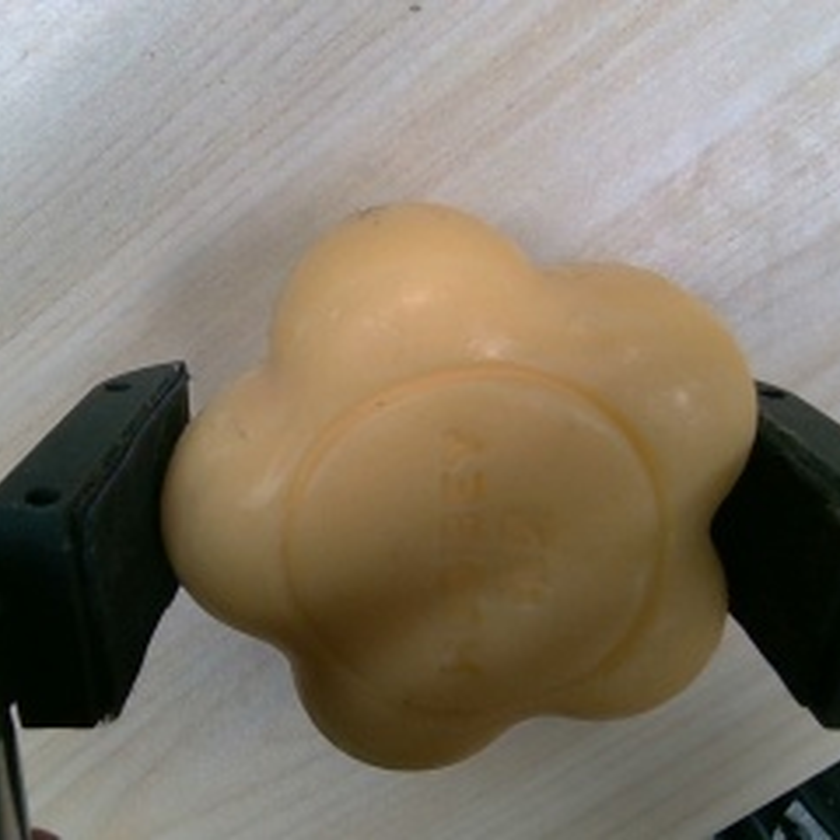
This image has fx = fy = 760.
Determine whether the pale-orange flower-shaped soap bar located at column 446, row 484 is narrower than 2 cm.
nope
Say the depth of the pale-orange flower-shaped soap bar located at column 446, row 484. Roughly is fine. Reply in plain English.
Roughly 7 cm.
